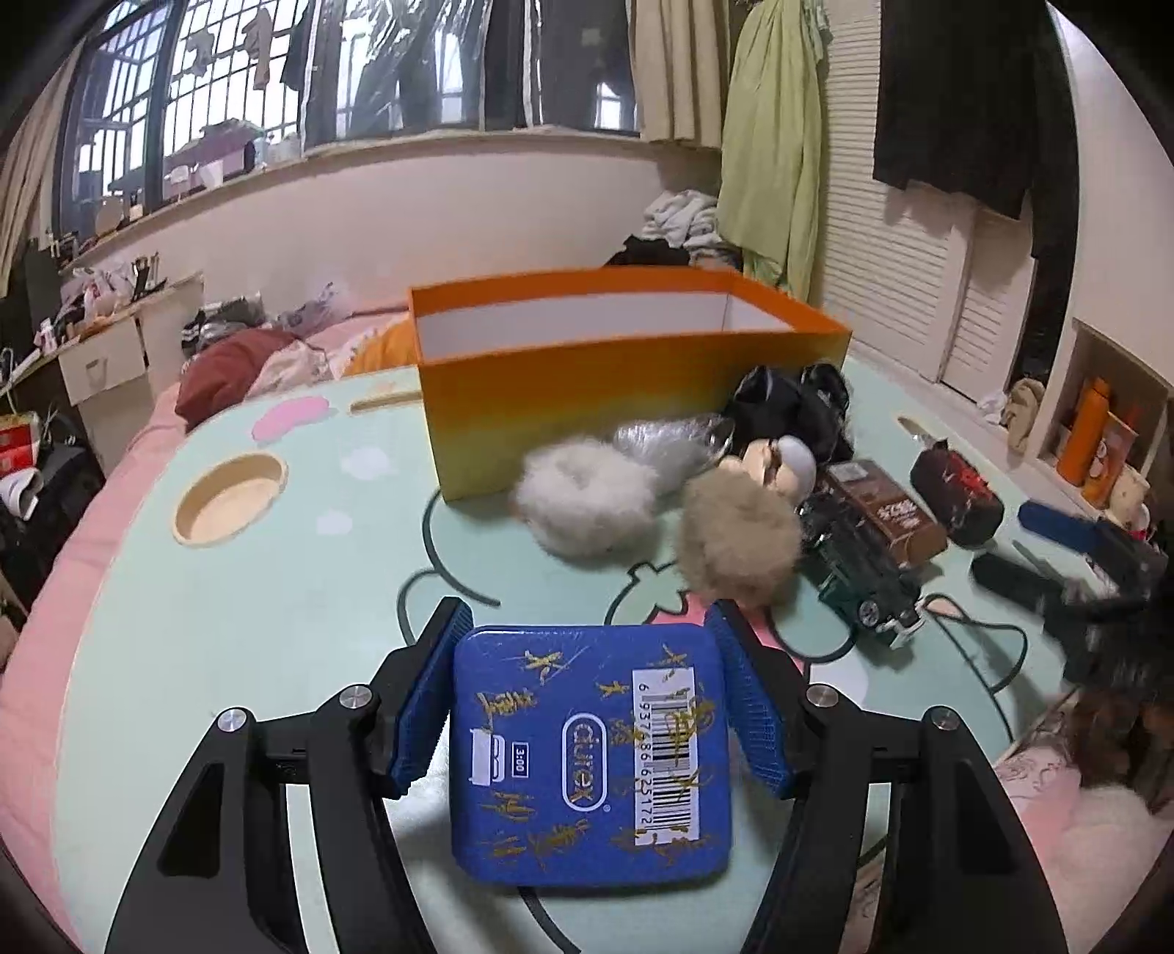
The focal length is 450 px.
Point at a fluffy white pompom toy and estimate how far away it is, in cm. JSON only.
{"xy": [585, 501], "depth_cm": 15.7}
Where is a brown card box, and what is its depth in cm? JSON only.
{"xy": [915, 538], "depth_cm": 16.1}
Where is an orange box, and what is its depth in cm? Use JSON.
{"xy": [527, 362], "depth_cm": 16.0}
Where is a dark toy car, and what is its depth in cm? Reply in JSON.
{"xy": [850, 561], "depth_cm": 15.2}
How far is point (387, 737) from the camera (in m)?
0.067
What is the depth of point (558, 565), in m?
0.172
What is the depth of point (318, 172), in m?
0.878
